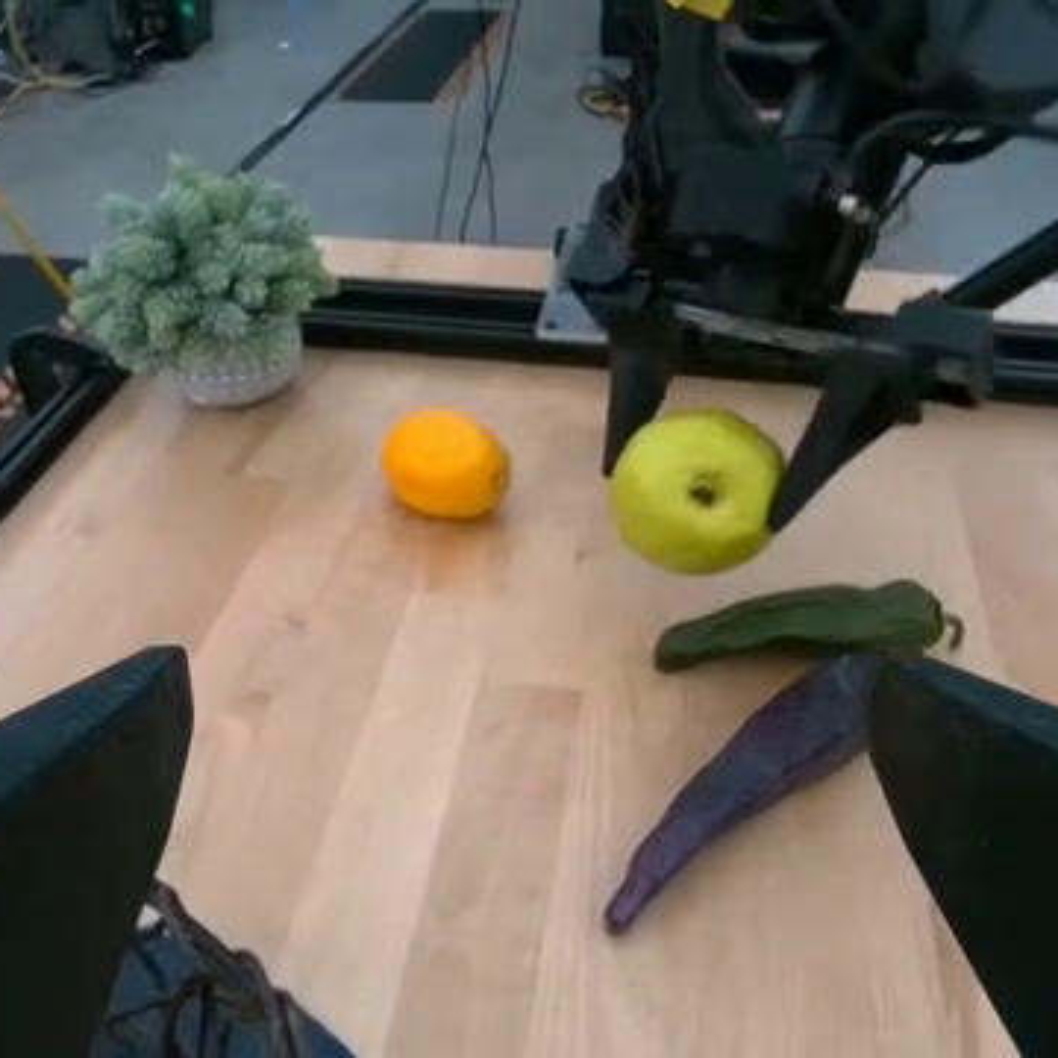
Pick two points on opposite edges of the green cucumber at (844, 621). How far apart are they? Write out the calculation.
Real span ≈ 13.1 cm
Opposite edges: (664, 633), (954, 615)
Span in pixels = √((954 - 664)² + (633 - 615)²) = 291 px
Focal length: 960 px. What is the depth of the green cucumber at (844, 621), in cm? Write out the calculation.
Distance from the camera = focal length × real span / span in pixels = 960 × 13.1 / 291 = 43.2 cm
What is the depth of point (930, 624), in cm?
42.8
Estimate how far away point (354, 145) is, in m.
3.439
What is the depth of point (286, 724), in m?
0.435
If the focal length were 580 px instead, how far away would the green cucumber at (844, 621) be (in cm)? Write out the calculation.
Distance from the camera = focal length × real span / span in pixels = 580 × 13.1 / 291 = 26.1 cm
